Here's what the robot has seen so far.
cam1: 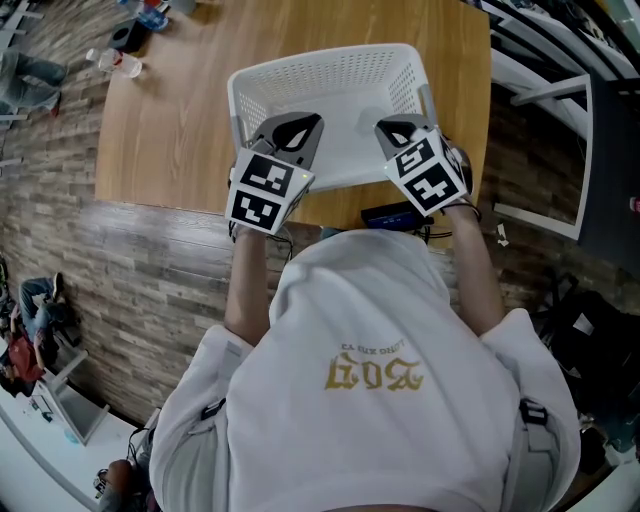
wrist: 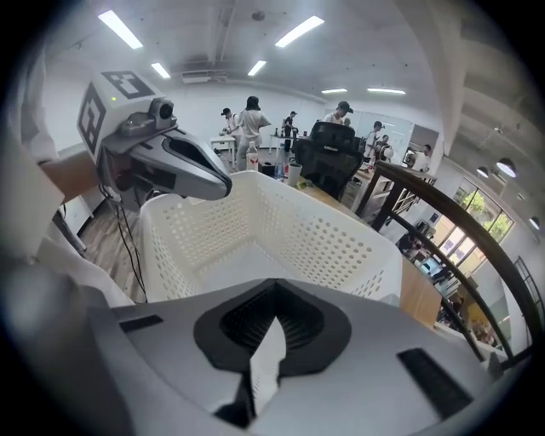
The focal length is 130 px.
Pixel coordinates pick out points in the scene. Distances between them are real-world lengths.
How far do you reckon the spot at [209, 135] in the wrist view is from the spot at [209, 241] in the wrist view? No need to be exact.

Approx. 5.5 m.

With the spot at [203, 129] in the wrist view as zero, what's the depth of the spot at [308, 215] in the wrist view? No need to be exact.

Approx. -3.7 m.

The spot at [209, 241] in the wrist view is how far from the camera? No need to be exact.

Approx. 0.3 m.

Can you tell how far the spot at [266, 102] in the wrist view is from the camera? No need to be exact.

Approx. 4.1 m.

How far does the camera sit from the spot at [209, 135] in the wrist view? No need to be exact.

Approx. 4.1 m.

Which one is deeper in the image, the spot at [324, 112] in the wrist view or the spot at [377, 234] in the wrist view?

The spot at [324, 112] in the wrist view.

